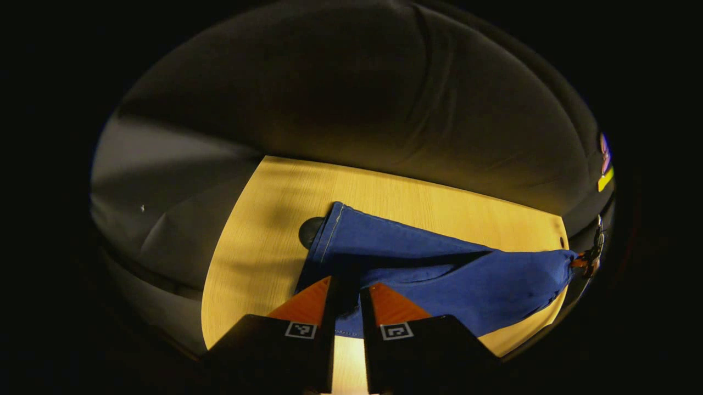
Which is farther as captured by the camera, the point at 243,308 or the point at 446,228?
the point at 446,228

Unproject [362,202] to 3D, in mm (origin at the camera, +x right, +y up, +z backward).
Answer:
(16, -3, -242)

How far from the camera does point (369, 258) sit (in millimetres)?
194

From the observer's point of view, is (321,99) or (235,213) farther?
(235,213)

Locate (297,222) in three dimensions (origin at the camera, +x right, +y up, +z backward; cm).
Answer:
(-7.2, -3.4, -22.6)

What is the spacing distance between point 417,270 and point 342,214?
4.86 inches

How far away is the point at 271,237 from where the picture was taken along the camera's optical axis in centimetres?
21.6

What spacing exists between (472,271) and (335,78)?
300 millimetres

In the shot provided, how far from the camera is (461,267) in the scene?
186 millimetres

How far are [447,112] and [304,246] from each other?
233mm

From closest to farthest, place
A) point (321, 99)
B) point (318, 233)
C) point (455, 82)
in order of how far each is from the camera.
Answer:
point (455, 82), point (321, 99), point (318, 233)

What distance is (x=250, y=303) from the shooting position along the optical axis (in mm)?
161

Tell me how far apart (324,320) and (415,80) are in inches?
7.66

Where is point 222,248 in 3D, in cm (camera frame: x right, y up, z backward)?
(-18.7, -7.9, -19.7)

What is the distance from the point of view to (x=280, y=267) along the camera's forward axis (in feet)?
0.642

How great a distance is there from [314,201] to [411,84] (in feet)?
0.657

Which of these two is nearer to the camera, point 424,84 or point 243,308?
point 424,84

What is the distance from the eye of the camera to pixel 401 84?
0.108 meters

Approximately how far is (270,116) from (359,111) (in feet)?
0.314

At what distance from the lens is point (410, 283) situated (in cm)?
16.9

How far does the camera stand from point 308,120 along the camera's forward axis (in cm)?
16.5

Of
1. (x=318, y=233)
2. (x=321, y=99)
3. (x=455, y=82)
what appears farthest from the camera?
(x=318, y=233)

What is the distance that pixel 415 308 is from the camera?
3.22 inches
